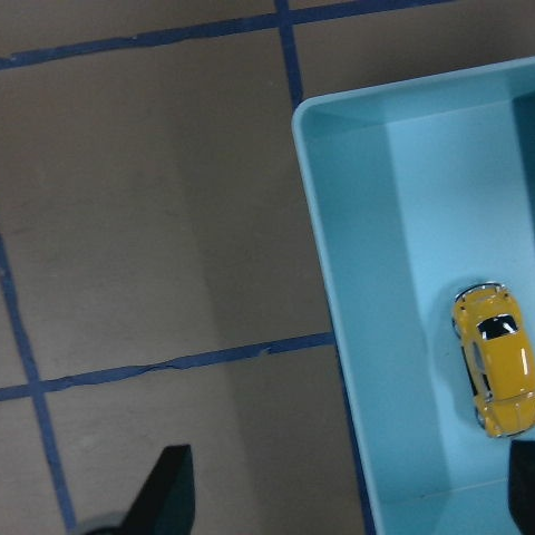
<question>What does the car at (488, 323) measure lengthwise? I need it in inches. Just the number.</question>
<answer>4.4</answer>
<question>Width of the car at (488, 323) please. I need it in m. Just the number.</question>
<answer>0.047</answer>
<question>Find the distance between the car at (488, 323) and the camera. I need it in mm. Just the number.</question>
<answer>367</answer>
